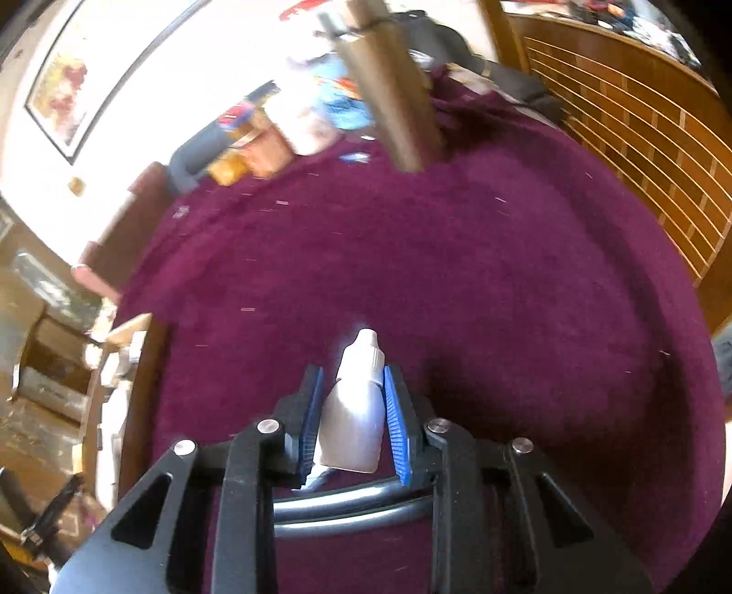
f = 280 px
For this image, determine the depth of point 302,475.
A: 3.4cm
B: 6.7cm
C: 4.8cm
B: 6.7cm
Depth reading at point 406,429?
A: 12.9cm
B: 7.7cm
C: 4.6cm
B: 7.7cm
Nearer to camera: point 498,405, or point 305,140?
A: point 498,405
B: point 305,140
A: point 498,405
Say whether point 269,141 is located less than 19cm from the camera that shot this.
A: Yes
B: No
B: No
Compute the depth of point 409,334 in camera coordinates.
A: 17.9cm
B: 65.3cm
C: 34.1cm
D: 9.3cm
A: 17.9cm
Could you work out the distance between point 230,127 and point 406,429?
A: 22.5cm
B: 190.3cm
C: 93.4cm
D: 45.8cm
D: 45.8cm
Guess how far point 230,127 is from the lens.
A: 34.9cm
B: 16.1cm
A: 34.9cm
